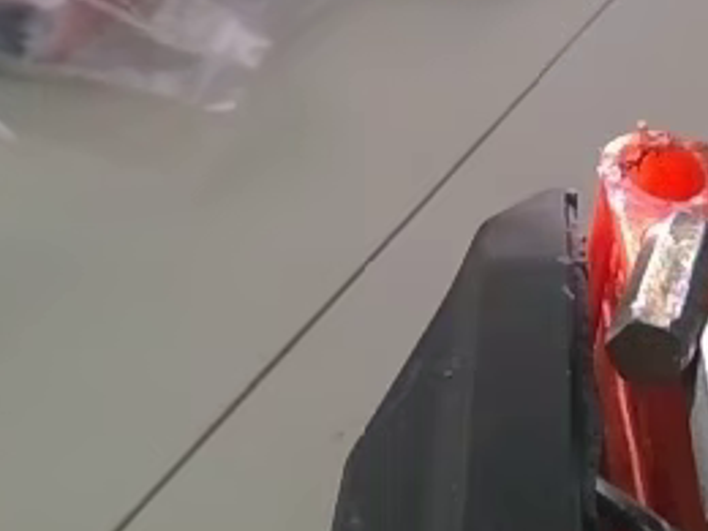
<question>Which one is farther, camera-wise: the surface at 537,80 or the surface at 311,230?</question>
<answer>surface at 537,80</answer>
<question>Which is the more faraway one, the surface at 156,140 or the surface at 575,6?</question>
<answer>surface at 575,6</answer>
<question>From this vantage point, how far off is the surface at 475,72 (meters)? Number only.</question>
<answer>0.485</answer>
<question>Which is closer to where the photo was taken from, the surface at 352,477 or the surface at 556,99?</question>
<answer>surface at 352,477</answer>
